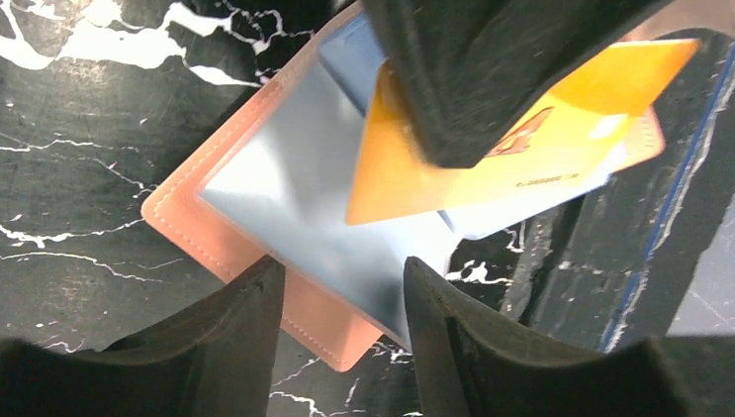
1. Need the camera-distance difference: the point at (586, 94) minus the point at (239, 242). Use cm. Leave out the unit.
-4.1
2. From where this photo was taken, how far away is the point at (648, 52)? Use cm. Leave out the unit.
10.3
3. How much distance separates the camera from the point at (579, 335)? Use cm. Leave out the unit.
25.9
